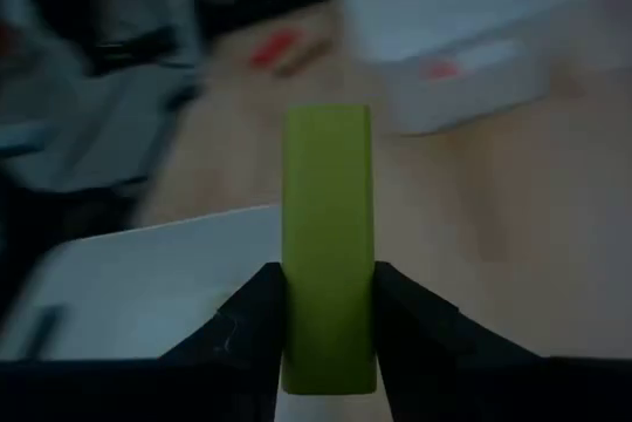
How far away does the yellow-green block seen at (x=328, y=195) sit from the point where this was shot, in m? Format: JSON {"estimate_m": 0.097}
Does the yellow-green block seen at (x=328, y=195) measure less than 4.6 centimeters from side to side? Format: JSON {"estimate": true}
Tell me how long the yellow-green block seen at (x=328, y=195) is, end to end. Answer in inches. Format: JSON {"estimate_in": 2.9}
